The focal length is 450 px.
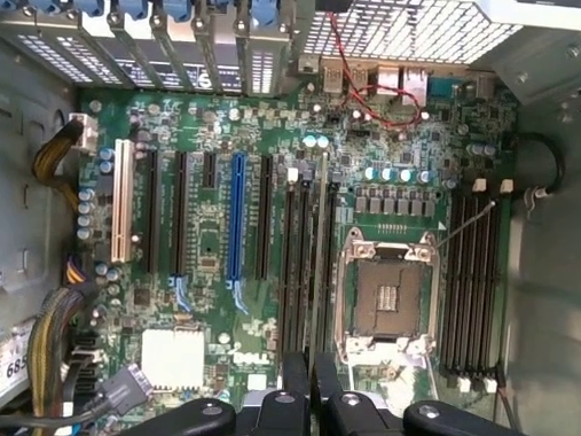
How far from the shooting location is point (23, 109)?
261 mm

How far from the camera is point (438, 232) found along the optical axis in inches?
13.81

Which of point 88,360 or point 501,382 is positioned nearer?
point 88,360

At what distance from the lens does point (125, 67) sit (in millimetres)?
282

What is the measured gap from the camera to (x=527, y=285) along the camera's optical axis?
0.336 metres

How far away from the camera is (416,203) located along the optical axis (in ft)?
1.136

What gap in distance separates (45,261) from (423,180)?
275mm

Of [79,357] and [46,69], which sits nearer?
[46,69]

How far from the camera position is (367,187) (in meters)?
0.345

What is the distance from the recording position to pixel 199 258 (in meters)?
0.336

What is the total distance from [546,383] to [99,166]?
0.351 metres

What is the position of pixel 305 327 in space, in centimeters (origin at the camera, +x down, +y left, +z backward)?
(8.3, -1.1, -33.9)

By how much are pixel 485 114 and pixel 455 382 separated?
0.208 m

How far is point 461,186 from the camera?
349mm

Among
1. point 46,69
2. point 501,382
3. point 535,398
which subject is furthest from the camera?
point 501,382

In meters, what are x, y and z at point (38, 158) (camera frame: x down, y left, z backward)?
(-0.034, 0.146, -0.256)

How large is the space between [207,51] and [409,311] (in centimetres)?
23.6

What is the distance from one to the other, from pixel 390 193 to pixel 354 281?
7.2 cm

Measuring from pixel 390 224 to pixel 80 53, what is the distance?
0.238m

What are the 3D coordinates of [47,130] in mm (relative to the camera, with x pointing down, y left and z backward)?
(-58, 160, -292)

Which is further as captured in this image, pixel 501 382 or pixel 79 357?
pixel 501 382

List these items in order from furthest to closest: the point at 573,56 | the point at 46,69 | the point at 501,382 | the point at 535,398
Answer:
the point at 501,382 > the point at 535,398 > the point at 46,69 > the point at 573,56

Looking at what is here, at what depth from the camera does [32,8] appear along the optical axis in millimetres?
217
